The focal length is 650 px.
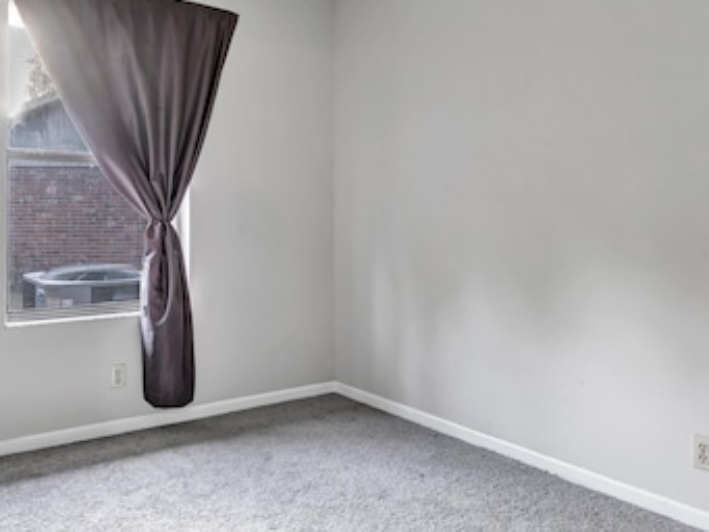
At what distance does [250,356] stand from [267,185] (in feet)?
3.21

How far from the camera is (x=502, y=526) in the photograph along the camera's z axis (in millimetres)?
2499

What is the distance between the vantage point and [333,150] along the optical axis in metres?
4.01

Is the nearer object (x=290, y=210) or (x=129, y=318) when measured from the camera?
(x=129, y=318)

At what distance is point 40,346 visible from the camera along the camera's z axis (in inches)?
116

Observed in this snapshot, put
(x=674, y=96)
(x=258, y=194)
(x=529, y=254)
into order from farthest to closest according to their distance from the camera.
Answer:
(x=258, y=194), (x=529, y=254), (x=674, y=96)

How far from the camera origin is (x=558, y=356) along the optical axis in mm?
2970

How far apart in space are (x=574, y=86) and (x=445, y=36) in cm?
78

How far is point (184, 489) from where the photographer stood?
2641 mm

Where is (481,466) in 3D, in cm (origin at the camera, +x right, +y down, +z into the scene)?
(53, 86, 304)

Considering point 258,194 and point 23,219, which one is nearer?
point 23,219

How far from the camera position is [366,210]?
151 inches

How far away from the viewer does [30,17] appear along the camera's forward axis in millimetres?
2755

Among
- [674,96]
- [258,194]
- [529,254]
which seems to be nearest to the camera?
[674,96]

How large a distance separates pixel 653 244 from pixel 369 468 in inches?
57.8

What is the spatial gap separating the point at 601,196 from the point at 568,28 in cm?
72

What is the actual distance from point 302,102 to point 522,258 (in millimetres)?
1602

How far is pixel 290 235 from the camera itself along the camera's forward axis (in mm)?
3849

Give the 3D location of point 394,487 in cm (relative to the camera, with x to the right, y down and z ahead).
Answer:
(14, 89, 278)

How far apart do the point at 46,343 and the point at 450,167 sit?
2.15 meters

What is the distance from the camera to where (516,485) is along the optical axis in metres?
2.86

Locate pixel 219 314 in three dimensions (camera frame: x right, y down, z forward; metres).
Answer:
(-0.76, 0.27, 3.58)
